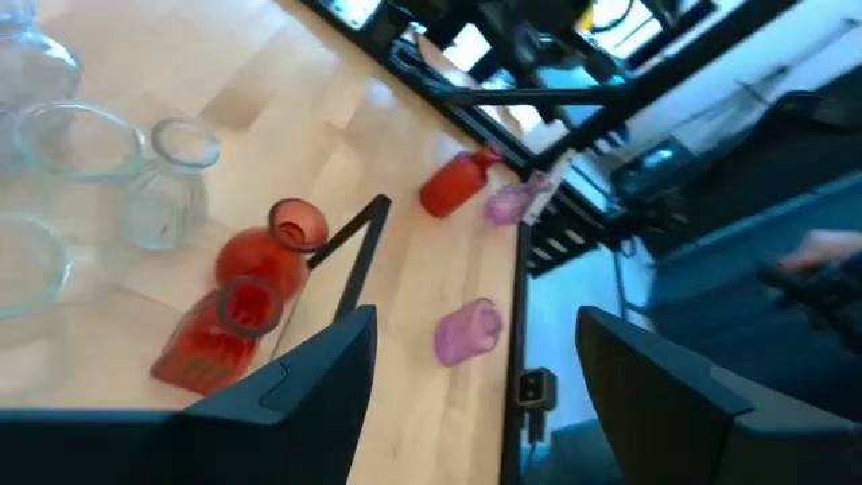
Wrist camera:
How much does the pink vase near (472, 325) measure along its longest side?
9 centimeters, roughly.
is the pink vase near (472, 325) thinner than 10 centimeters across
Yes
